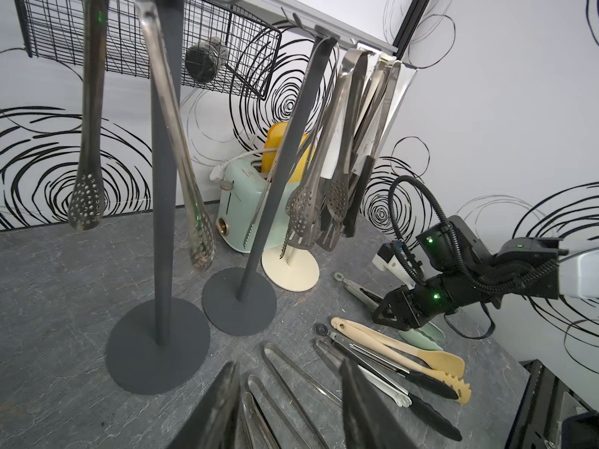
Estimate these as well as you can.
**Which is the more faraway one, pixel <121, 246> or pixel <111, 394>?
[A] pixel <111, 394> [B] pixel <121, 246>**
B

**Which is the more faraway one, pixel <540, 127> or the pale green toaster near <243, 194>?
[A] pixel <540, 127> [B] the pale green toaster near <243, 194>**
A

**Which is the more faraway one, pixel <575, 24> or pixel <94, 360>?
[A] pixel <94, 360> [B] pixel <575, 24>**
B

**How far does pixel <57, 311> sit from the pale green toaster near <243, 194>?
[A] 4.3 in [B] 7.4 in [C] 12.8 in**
C

